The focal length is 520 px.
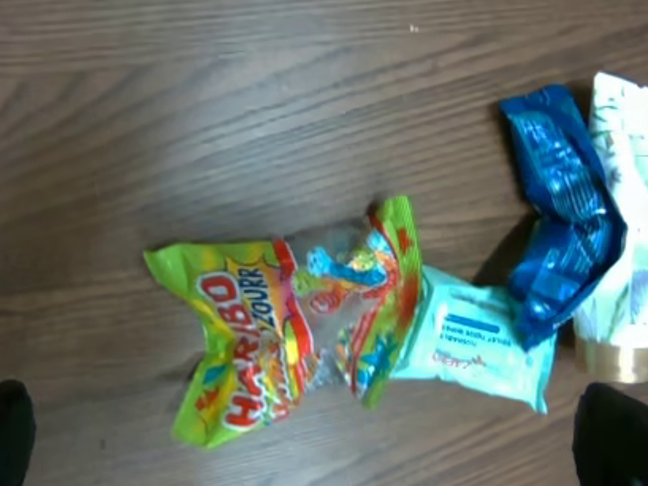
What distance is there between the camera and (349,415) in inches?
14.64

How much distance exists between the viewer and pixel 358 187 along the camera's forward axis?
1.136 ft

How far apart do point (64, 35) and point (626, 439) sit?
32.0 cm

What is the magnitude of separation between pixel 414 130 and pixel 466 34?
75mm

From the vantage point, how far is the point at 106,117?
29.8 cm

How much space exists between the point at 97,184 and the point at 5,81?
76 mm

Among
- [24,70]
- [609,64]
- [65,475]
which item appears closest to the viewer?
[24,70]

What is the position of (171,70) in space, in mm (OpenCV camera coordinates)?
(-92, -104, 303)

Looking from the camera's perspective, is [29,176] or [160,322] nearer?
[29,176]

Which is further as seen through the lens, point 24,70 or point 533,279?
point 533,279

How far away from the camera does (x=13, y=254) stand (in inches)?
11.64

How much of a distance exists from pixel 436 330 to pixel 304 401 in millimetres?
104

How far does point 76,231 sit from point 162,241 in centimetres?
5.1

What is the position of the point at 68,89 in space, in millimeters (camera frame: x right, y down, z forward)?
(-149, -90, 290)

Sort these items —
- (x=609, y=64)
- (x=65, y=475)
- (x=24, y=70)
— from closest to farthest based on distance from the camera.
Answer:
(x=24, y=70) < (x=65, y=475) < (x=609, y=64)

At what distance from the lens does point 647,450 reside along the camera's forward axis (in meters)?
0.076

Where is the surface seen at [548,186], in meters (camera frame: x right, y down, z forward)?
(0.150, -0.038, 0.351)

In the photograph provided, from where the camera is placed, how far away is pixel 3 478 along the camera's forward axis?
0.086 meters

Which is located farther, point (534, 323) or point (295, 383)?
point (534, 323)

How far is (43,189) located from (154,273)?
8.3cm

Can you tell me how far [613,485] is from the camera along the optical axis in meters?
0.083

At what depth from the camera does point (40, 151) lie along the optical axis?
0.291 metres

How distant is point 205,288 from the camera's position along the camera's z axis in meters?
0.289
